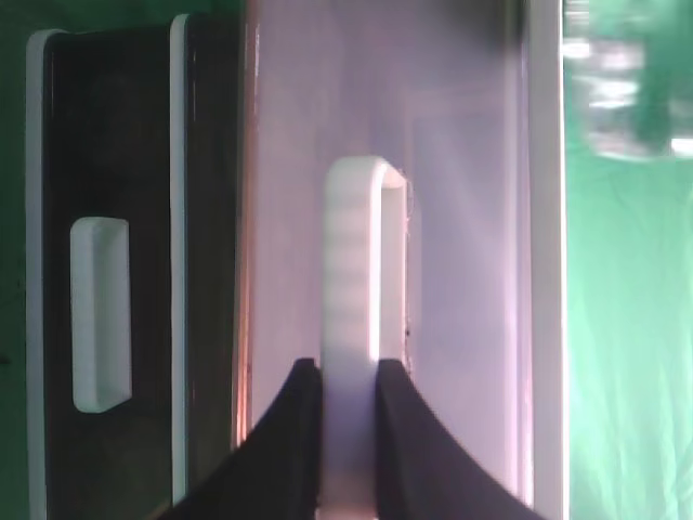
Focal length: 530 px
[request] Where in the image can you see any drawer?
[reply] 455,217
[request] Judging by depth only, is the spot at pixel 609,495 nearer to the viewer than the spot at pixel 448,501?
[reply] No.
